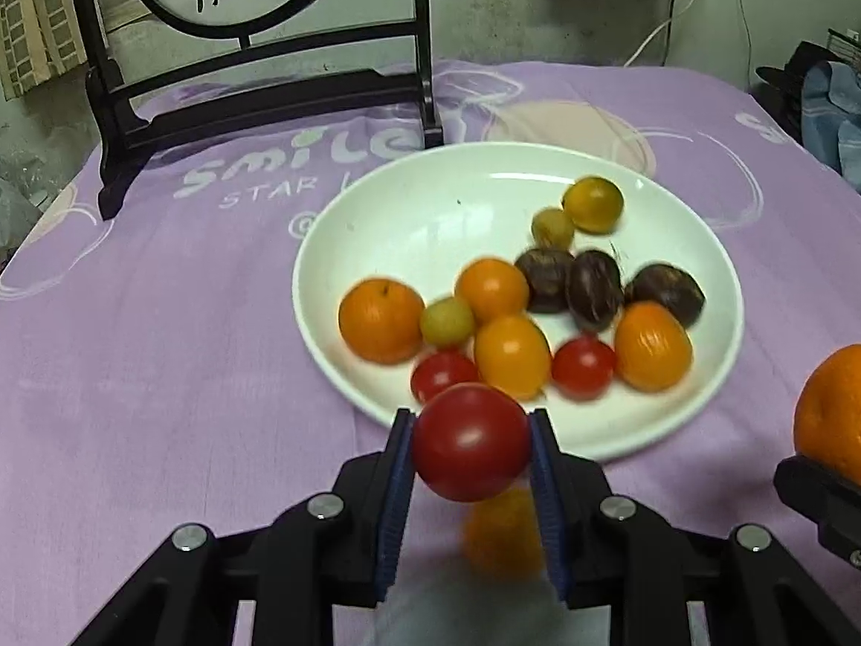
To fit around the red tomato located at (471, 443), the fingers should spread 0.029 meters.
The estimated depth of the red tomato located at (471, 443) from the camera is 0.101 meters.
The white plate located at (395, 205) has a depth from the camera of 0.313 meters.
